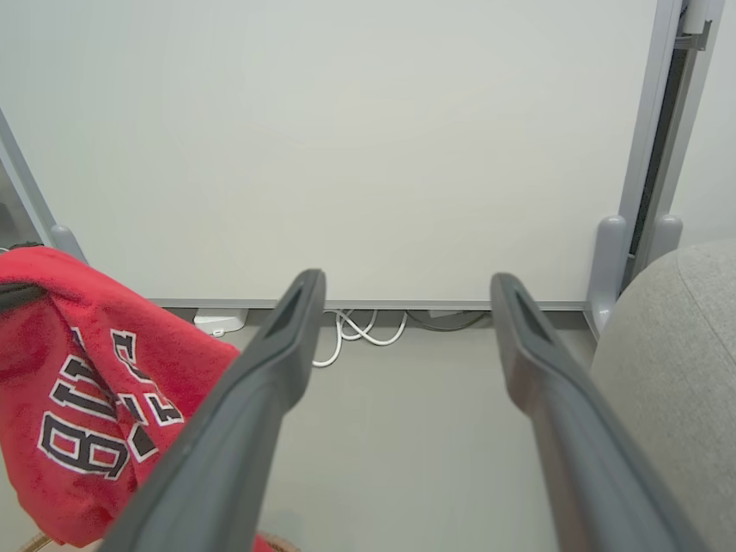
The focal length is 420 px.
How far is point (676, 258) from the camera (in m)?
0.378
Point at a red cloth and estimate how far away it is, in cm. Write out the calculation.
Pixel: (103, 367)
Endpoints: (4, 458), (128, 290)
Apparent span = sqrt((128 - 4)^2 + (458 - 290)^2) = 209 px
True span ≈ 11.9 cm
Depth = focal length * true span / apparent span = 420 * 11.9 / 209 = 23.9 cm
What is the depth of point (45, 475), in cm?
22.8
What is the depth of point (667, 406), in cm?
28.9
